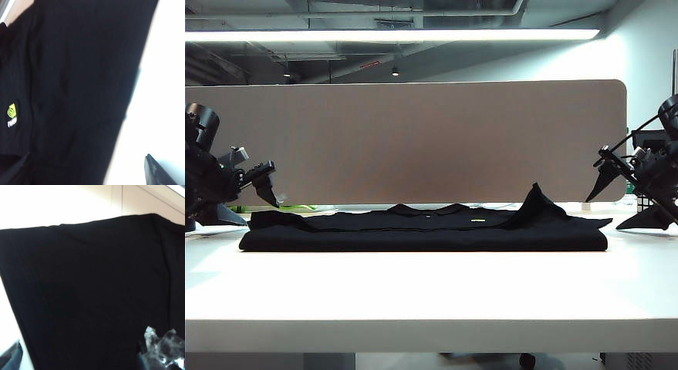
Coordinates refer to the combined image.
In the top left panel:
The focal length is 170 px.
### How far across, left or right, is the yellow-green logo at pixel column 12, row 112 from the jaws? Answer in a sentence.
The sideways correction needed to align the end effector with the yellow-green logo at pixel column 12, row 112 is 0.140 m to the left.

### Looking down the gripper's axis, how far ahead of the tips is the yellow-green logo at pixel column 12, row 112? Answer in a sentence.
Ignoring sideways offset, the yellow-green logo at pixel column 12, row 112 is ahead of the fingertips along the gripper's axis by 0.153 m.

